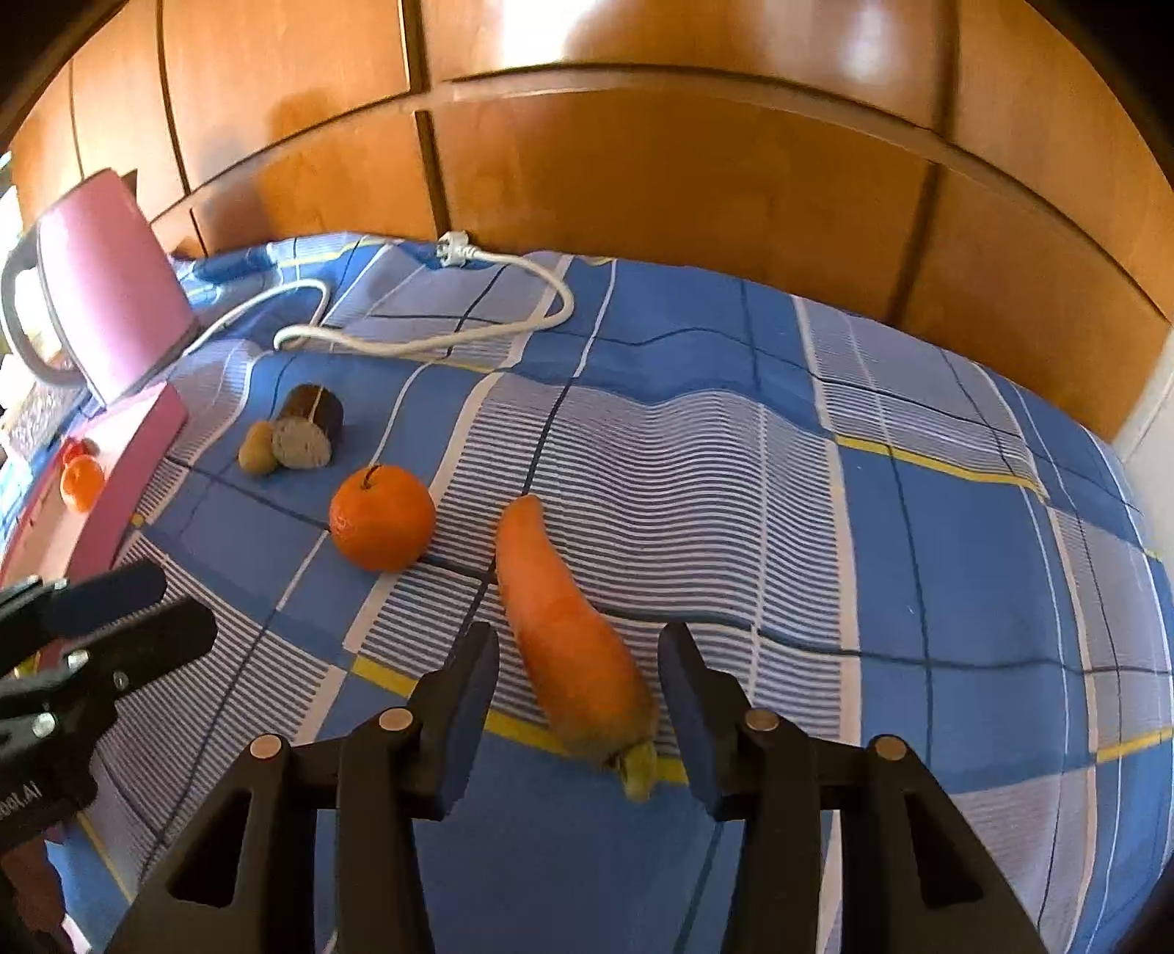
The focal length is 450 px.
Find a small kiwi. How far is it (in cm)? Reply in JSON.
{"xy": [254, 455], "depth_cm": 17.9}
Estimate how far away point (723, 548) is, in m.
0.15
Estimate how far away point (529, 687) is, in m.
0.13
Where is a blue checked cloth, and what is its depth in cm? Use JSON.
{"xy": [874, 531], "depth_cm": 15.7}
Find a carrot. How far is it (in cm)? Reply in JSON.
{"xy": [593, 693], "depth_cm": 10.5}
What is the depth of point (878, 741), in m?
0.06
